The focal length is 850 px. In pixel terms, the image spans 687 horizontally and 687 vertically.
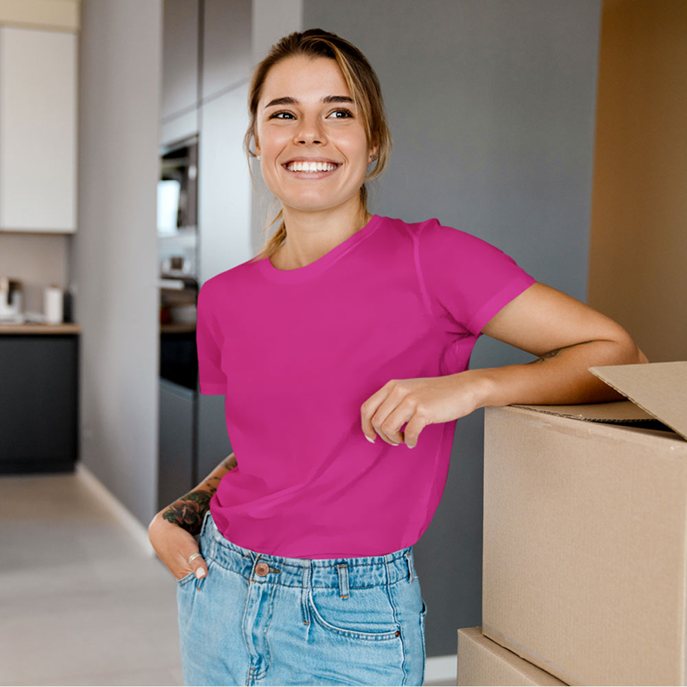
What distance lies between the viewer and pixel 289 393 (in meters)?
1.02

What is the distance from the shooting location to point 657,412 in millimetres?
765

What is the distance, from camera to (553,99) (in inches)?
93.9

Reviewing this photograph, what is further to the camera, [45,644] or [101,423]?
[101,423]

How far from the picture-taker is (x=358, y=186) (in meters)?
1.10

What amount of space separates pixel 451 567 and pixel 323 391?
1.58 metres

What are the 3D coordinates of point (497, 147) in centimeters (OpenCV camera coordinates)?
(43, -54, 236)

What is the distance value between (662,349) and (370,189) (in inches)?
46.7

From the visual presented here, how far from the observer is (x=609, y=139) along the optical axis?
308 centimetres

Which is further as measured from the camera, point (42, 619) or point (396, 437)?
point (42, 619)

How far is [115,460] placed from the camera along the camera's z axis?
4.27 m

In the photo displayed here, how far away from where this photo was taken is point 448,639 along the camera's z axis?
8.03 ft

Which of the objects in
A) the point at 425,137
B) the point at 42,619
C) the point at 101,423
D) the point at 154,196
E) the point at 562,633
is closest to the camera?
the point at 562,633

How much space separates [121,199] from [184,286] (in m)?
1.14

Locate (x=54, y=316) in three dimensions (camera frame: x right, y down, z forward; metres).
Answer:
(-1.76, -0.17, 5.20)

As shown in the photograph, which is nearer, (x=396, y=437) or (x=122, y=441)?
(x=396, y=437)

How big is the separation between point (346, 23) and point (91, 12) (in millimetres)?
3021

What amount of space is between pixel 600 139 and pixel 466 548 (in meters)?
1.59

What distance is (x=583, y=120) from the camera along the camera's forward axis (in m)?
2.43

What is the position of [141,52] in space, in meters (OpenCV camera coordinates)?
(-0.89, -1.28, 3.75)

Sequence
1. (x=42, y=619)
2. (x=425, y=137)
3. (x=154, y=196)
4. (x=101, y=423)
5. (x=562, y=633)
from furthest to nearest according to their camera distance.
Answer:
1. (x=101, y=423)
2. (x=154, y=196)
3. (x=42, y=619)
4. (x=425, y=137)
5. (x=562, y=633)

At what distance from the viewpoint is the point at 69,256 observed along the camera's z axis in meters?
5.46

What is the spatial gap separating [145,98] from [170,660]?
91.9 inches
